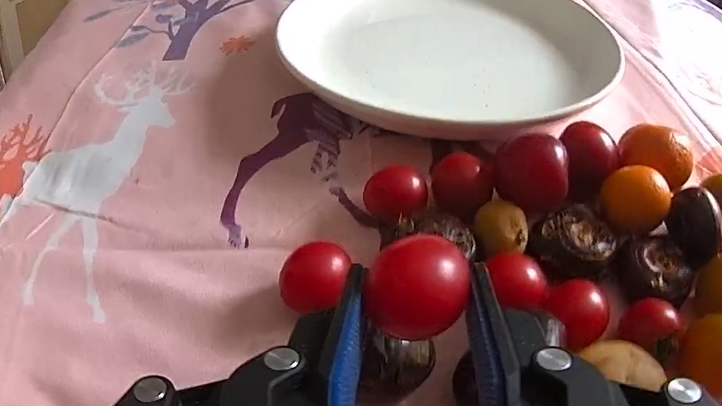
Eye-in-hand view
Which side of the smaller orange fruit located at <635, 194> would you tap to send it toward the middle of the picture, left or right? right
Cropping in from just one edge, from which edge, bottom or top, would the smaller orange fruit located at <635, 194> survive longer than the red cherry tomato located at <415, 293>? bottom
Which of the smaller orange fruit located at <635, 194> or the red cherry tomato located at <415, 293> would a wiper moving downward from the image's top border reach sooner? the smaller orange fruit
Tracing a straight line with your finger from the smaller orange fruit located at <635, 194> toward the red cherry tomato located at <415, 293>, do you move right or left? left
